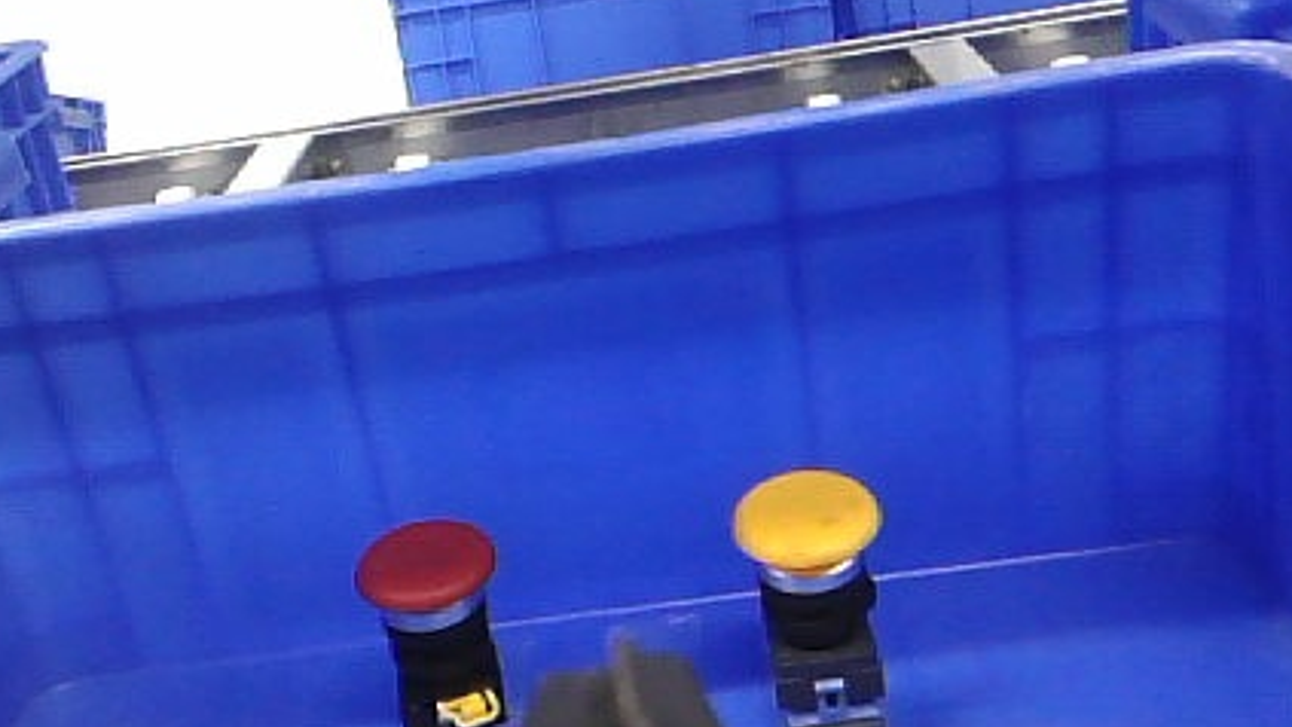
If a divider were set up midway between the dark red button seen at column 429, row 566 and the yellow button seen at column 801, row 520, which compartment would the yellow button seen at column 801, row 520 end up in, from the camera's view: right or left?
right

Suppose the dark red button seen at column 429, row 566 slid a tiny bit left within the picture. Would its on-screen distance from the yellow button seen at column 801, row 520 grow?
yes

